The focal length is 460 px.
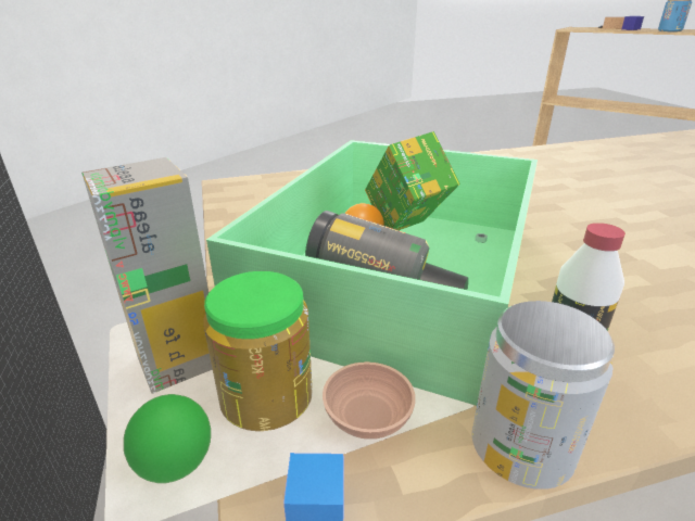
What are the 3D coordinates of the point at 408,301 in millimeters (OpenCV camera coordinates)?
(55, 36, 413)

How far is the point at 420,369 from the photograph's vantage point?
445mm

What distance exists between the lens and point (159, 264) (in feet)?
1.301

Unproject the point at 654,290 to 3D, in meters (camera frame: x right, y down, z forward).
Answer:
(0.396, 0.038, 0.610)

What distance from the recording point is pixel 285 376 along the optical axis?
0.383 meters

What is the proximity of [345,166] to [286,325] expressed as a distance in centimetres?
46.4

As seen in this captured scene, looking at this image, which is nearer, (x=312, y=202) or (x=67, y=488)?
(x=312, y=202)

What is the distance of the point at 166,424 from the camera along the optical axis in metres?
0.340

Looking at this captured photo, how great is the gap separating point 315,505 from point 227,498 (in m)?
0.087

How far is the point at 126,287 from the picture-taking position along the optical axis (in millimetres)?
388

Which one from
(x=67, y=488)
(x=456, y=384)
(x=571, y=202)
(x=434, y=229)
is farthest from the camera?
(x=67, y=488)

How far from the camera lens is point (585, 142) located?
3.915 feet

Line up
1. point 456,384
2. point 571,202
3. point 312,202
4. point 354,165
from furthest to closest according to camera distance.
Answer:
point 571,202
point 354,165
point 312,202
point 456,384

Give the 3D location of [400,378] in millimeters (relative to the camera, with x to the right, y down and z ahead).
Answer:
(49, 110, 434)

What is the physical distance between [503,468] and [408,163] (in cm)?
34.8

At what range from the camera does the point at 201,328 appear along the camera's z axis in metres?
0.449

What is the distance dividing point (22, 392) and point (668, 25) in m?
2.342

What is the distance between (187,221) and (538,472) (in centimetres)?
34.4

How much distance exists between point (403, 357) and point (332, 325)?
0.076 meters

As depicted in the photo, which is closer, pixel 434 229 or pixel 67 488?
pixel 434 229

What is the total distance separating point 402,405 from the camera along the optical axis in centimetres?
42.5

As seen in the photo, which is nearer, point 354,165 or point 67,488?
point 354,165

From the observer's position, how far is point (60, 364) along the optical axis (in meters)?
0.987
